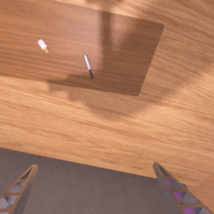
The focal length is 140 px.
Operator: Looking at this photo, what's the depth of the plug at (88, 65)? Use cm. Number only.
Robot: 37.0
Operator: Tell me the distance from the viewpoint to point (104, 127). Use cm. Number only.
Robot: 50.5
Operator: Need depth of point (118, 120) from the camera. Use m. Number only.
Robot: 0.493
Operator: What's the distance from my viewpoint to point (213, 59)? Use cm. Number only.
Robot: 40.3
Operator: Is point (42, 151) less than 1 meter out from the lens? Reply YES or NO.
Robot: YES
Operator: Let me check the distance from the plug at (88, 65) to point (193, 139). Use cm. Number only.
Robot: 50.5
